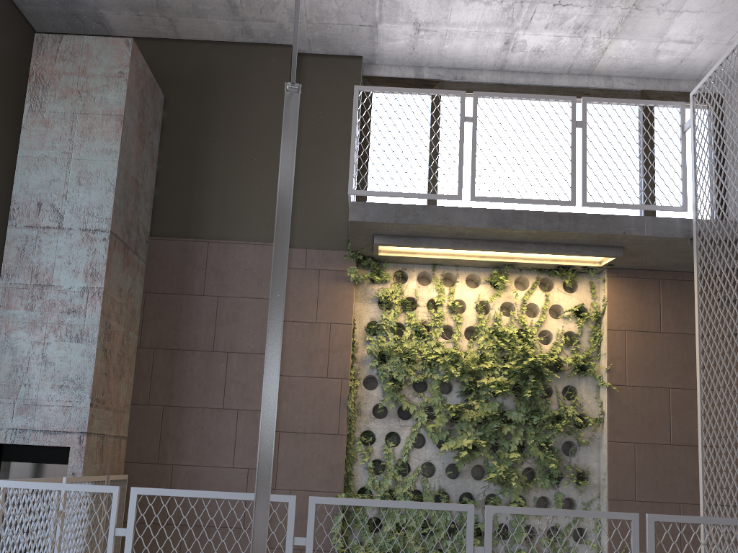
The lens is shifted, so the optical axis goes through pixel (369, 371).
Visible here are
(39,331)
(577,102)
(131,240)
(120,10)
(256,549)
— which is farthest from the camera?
(577,102)

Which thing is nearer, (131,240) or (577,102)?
(131,240)

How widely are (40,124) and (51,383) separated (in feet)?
6.87

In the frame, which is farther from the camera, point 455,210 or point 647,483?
point 647,483

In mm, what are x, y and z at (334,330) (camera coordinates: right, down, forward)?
(-310, -370, 5730)

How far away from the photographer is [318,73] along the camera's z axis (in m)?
6.12

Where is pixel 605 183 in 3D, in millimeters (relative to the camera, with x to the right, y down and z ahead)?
(2292, -1826, 6119)

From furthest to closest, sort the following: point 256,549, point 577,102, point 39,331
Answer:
point 577,102, point 39,331, point 256,549

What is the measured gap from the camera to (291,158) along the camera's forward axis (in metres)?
2.56

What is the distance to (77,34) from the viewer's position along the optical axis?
603cm

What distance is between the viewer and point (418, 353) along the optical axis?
5839 millimetres

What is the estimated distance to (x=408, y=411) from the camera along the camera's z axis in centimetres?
595

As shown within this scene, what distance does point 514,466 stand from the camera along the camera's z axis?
568 centimetres

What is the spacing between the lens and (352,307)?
5762mm

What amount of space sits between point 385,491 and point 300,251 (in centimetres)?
232

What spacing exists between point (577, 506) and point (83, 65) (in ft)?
18.3

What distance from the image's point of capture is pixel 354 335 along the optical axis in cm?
585

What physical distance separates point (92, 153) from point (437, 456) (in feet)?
12.5

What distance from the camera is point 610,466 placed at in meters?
5.51

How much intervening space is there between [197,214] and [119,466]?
7.69ft

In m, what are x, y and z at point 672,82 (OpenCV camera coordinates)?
(3.00, -2.86, 6.25)

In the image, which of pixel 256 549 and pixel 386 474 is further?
pixel 386 474

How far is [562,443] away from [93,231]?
14.2 ft
